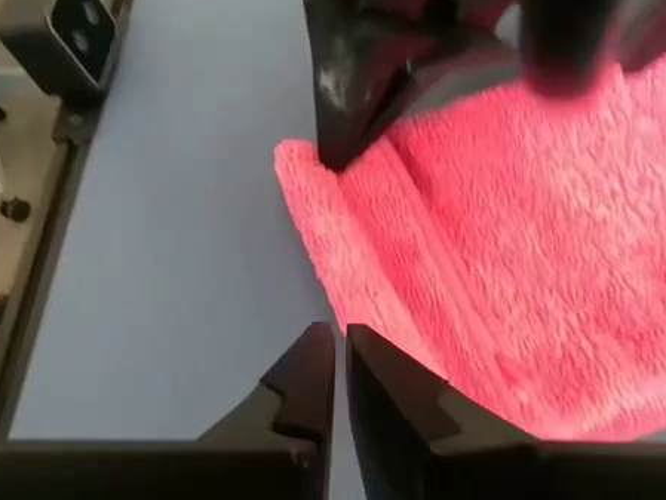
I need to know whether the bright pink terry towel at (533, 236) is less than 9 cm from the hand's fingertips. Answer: no
